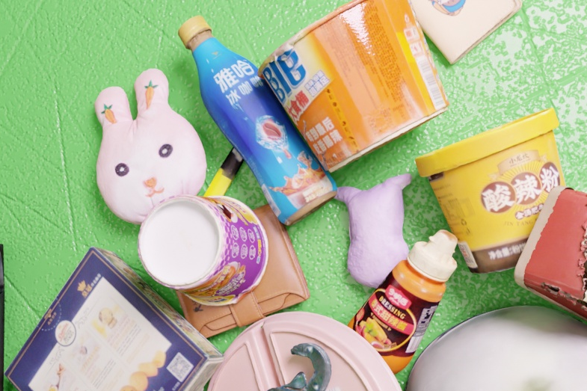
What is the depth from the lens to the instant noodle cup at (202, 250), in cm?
64.5
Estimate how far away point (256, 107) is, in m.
0.631
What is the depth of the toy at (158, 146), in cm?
71.3
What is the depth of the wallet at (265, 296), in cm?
70.1
